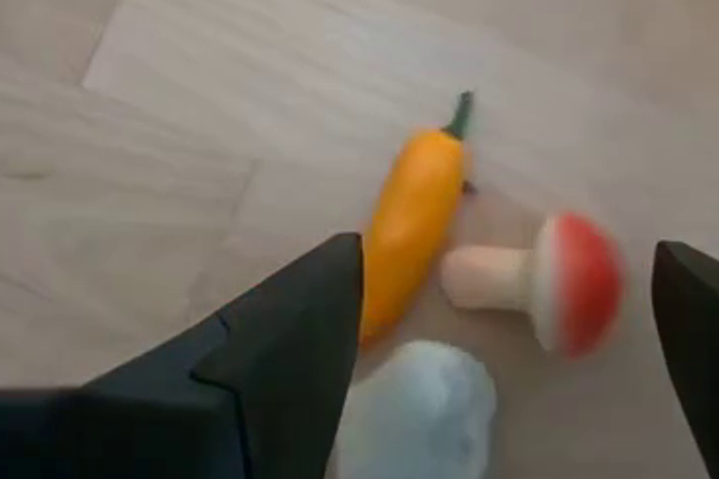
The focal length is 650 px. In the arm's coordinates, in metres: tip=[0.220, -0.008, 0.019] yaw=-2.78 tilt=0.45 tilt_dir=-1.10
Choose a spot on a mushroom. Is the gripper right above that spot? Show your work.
Mushroom: at (555, 280)
Going straight down, the gripper lands at: (509, 250)
Gap right in the picture ≈ 0.008 m
Gap up in the picture ≈ -0.005 m
Picture right, in the arm's axes = (cos(yaw), sin(yaw)) = (cos(-2.78), sin(-2.78)) = (-0.935, -0.354)
Picture up, in the arm's axes = (-sin(yaw), cos(yaw)) = (0.354, -0.935)
Move = gap right · picture right + gap up · picture up = 0.008 · (-0.935, -0.354) + (-0.005) · (0.354, -0.935) = (-0.009, 0.002) m
Target = tip + move = (0.220, -0.008) + (-0.009, 0.002) = (0.211, -0.006) m
Length of the move = √((-0.009)² + 0.002²) = 0.009 m
Lined up (within 0.02 m)? 0.009 < 0.02, so yes
